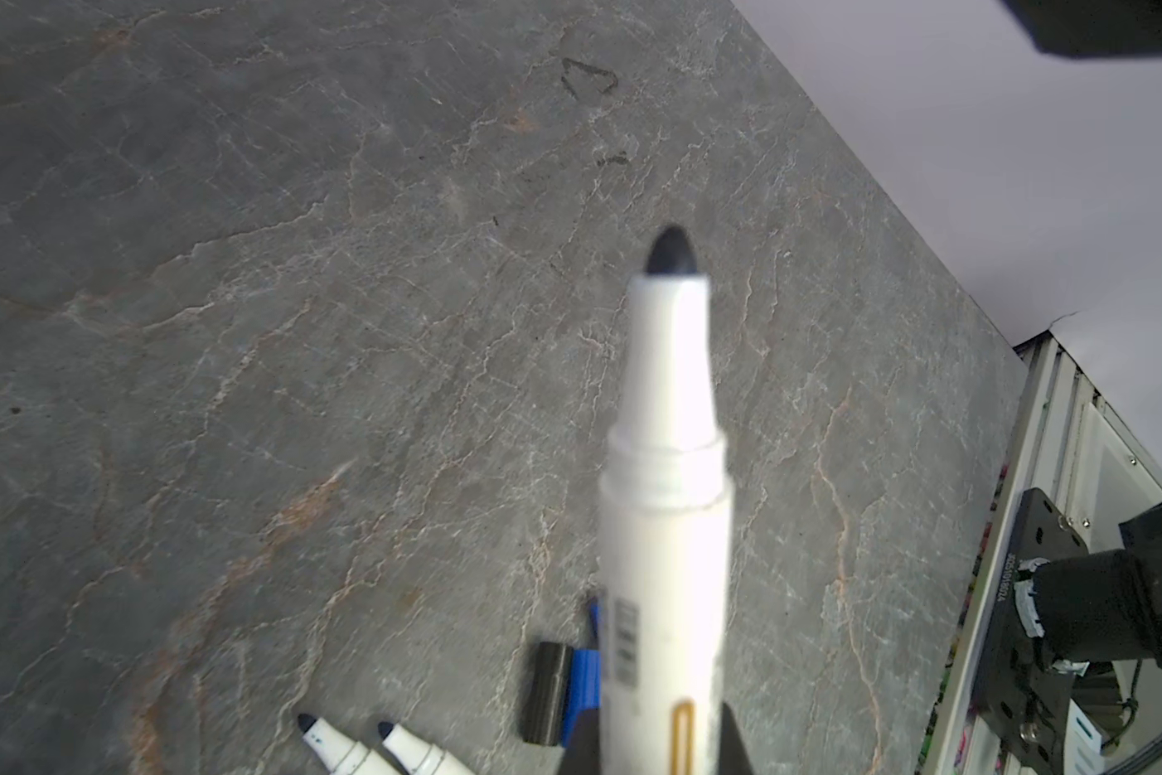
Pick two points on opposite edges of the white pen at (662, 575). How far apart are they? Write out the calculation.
True size ≈ 1.2 cm
Edge pixels: (602, 574), (728, 577)
Apparent size = √((728 − 602)² + (577 − 574)²) = 126 px
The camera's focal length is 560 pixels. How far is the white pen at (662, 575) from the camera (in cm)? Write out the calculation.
Depth = focal length × true size / apparent size = 560 × 1.2 / 126 = 5.3 cm
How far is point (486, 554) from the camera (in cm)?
23.4
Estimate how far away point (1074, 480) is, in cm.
49.6
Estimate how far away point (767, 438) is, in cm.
33.6
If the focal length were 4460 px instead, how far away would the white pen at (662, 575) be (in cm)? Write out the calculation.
Depth = focal length × true size / apparent size = 4460 × 1.2 / 126 = 42.5 cm
